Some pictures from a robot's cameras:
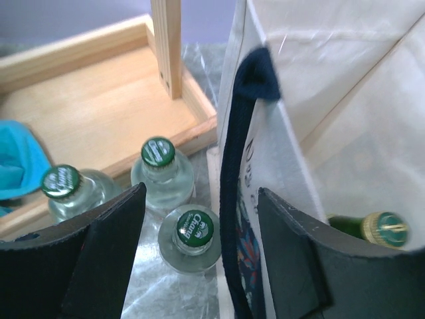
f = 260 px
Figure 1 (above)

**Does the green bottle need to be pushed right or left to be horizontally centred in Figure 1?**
left

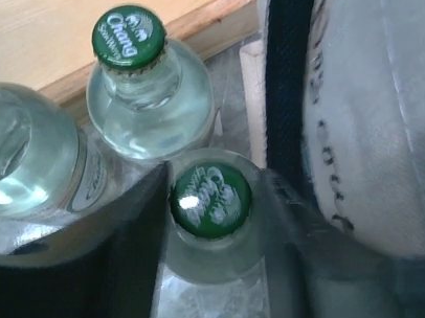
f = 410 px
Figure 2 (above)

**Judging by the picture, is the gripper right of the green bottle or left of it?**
right

